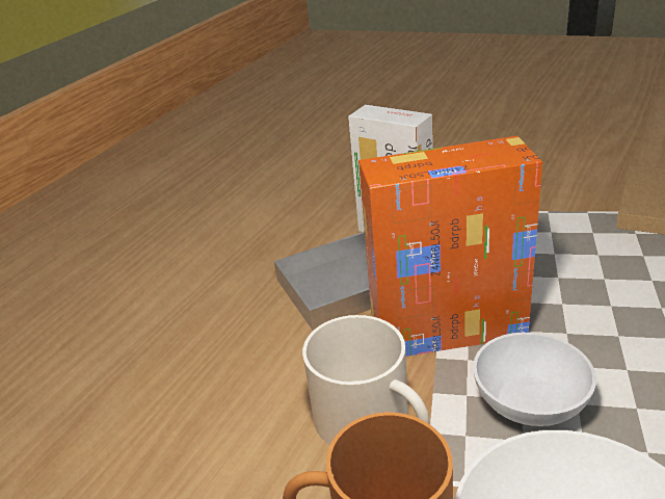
> What's the depth of the tray @ (x=327, y=280) in this frame (cm)? Roughly is fine. Digits only.
81
> What is the true 3D distance from the point at (x=124, y=277) to the bowl @ (x=534, y=377) (cm)? Roughly is fine. Digits only.
53
> How far away does the point at (x=124, y=277) sit from the point where this was shot (cm)? Roughly is fine. Digits only.
87
